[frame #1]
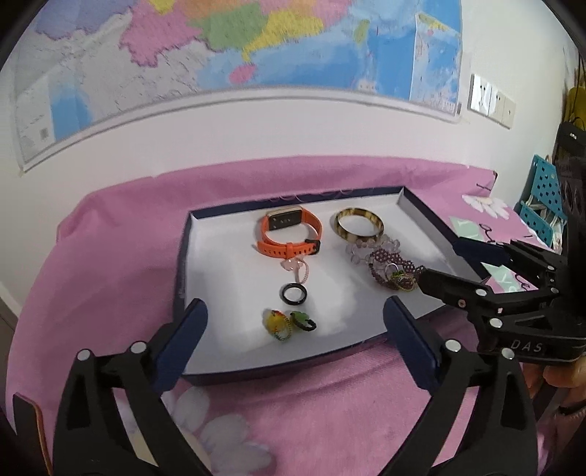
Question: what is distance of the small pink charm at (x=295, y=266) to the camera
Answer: 8.6 inches.

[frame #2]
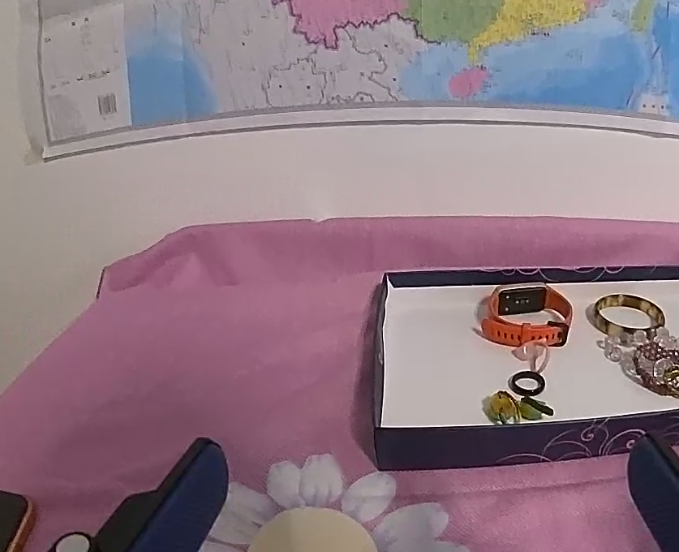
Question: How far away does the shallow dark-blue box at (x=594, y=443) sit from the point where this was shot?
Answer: 9.2 inches.

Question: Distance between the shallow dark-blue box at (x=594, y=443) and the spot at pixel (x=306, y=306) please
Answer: 10.6 inches.

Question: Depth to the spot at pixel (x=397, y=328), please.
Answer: 15.1 inches.

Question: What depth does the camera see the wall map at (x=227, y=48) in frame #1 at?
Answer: 8.4 inches.

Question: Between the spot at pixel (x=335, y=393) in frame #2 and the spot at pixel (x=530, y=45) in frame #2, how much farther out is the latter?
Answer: 3.3 inches.

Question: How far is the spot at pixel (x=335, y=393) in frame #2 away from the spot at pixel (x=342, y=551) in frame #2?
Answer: 4.9 inches.

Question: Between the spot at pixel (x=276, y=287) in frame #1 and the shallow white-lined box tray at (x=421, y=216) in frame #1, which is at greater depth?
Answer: The shallow white-lined box tray at (x=421, y=216) in frame #1.

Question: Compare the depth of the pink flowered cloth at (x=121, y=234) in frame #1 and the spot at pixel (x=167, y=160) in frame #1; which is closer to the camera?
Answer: The pink flowered cloth at (x=121, y=234) in frame #1.

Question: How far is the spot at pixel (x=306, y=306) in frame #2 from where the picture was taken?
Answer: 17.2 inches.

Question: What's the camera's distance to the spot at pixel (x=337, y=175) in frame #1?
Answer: 13.8 inches.

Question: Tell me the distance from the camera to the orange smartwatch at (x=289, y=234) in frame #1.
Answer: 10.2 inches.

